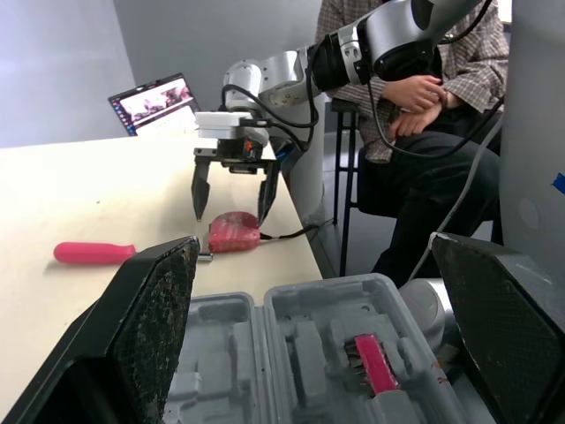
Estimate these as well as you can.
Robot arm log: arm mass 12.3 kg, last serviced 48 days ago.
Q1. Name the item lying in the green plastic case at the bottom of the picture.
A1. The case is grey; it holds a pinkish-red item.

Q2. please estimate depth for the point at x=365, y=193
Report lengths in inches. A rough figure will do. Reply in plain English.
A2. The point at x=365, y=193 lies at roughly 43 inches from the camera.

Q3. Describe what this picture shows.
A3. A robot arm's gripper hovers over a red object on a pale table, with an open plastic case in front, a screen at the back and a seated person to the right.

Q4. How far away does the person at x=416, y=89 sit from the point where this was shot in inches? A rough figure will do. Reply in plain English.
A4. The person at x=416, y=89 appears at a camera distance of 35 inches.

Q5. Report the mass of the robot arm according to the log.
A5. 12.3 kg

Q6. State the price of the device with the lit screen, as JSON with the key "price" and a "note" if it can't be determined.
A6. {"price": null, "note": "The price can't be told from the photo."}

